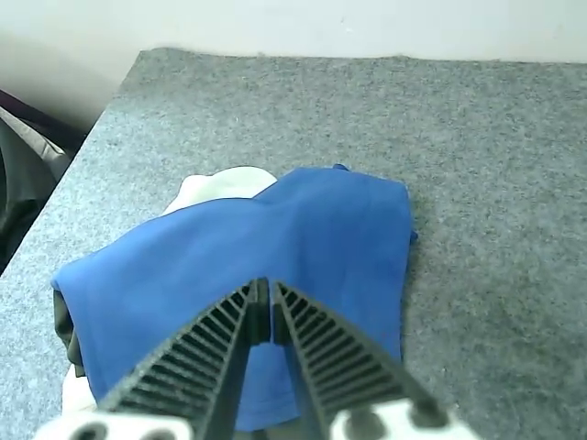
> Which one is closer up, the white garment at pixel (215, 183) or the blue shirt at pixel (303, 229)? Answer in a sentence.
Of the white garment at pixel (215, 183) and the blue shirt at pixel (303, 229), the one in front from the camera's view is the blue shirt.
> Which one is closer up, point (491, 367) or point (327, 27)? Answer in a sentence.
Of point (491, 367) and point (327, 27), the one in front from the camera's view is point (491, 367).
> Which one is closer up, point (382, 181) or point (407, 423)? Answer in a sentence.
Of point (382, 181) and point (407, 423), the one in front from the camera's view is point (407, 423).
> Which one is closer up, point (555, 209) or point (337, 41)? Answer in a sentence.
Of point (555, 209) and point (337, 41), the one in front from the camera's view is point (555, 209).
